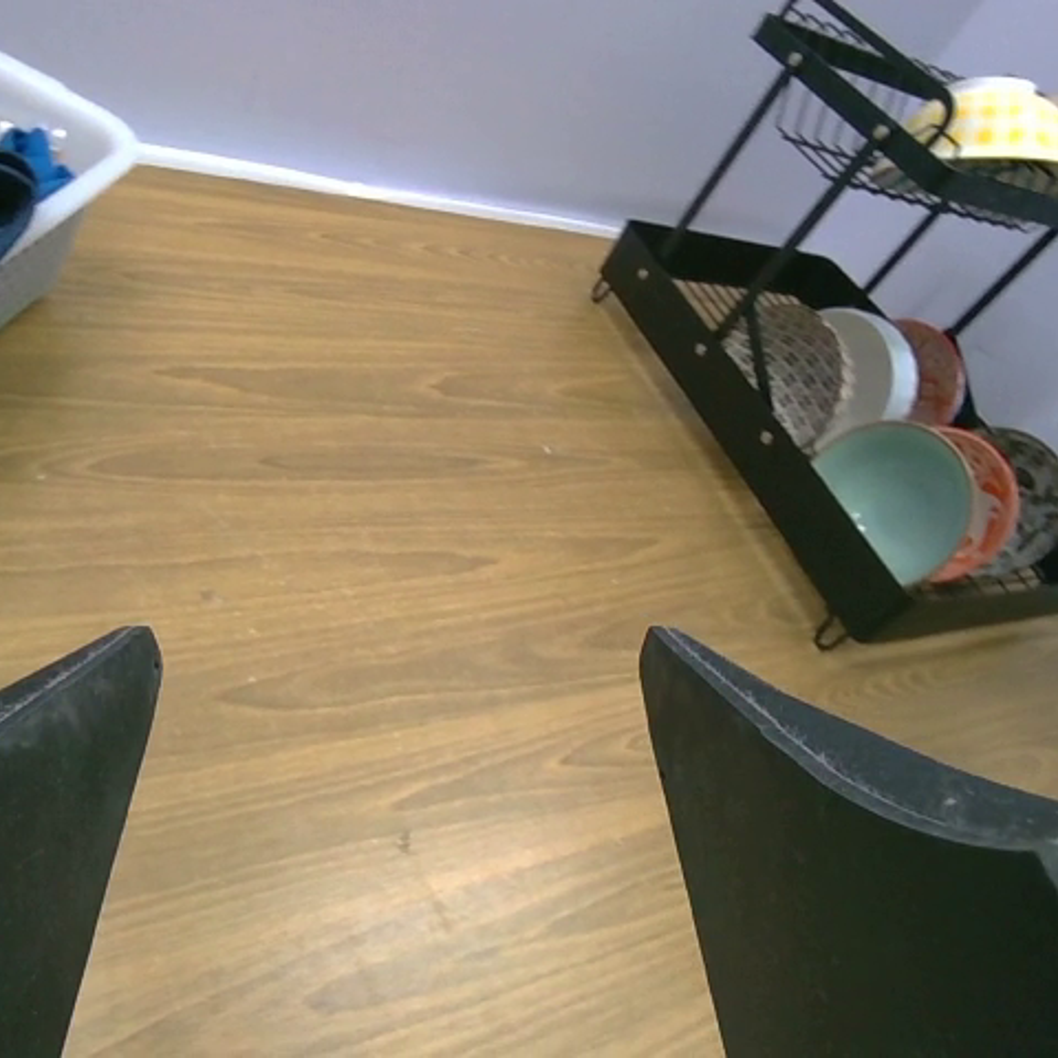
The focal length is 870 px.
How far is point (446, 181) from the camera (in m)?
0.792
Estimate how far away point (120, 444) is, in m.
0.475
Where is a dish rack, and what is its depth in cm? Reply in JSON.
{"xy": [840, 93], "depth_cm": 56.2}
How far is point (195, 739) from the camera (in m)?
0.384
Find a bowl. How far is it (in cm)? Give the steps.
Pixel: (900, 479)
Edges: (863, 429), (954, 553)
Span in the image = sqrt((954 - 863)^2 + (553 - 429)^2) = 154 px
Real span: about 10.7 cm
Distance = focal length * real span / span in the image = 870 * 10.7 / 154 = 60.4 cm
